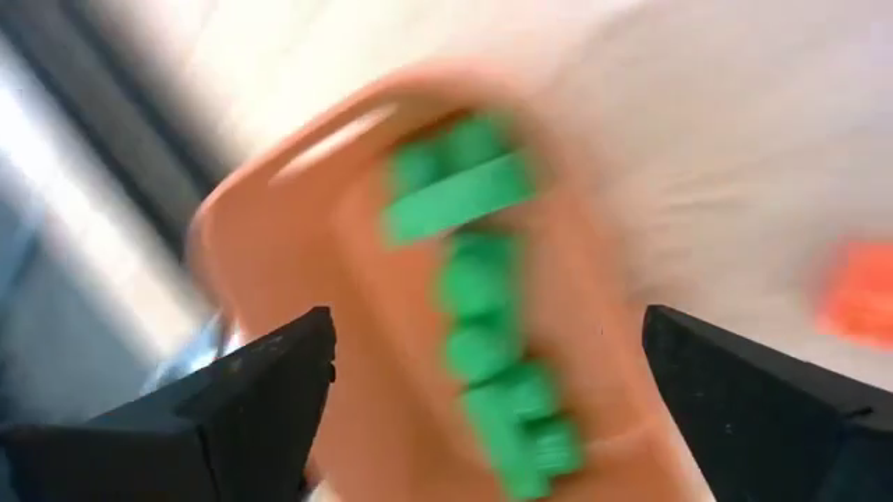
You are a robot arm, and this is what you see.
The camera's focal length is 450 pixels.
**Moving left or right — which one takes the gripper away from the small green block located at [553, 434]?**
left

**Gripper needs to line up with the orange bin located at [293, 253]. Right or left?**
left

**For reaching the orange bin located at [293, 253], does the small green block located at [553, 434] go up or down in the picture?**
up

